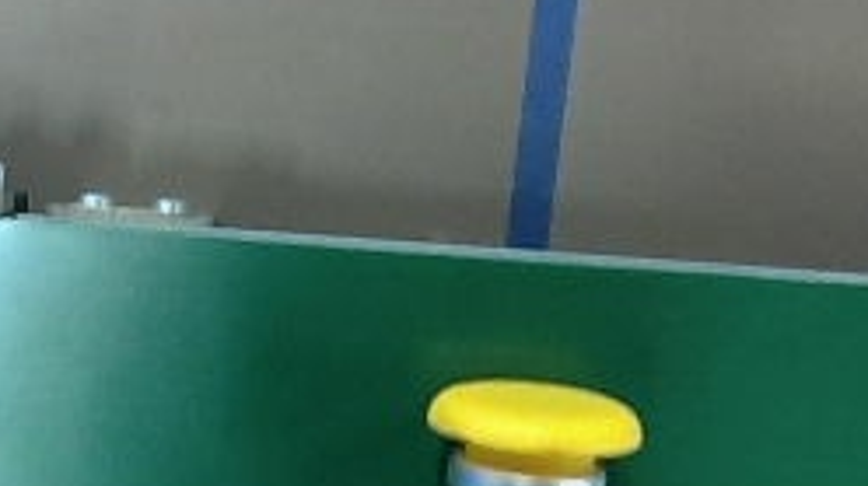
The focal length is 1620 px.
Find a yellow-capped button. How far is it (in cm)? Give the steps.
Position in the image: (551, 428)
Edge pixels: (427, 414), (643, 441)
Size in the image = √((643 - 427)² + (441 - 414)²) = 218 px
Physical size ≈ 4.2 cm
Depth = focal length × physical size / size in the image = 1620 × 4.2 / 218 = 31.2 cm
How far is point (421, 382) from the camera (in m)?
0.323
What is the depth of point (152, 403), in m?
0.325
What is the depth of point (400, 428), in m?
0.325
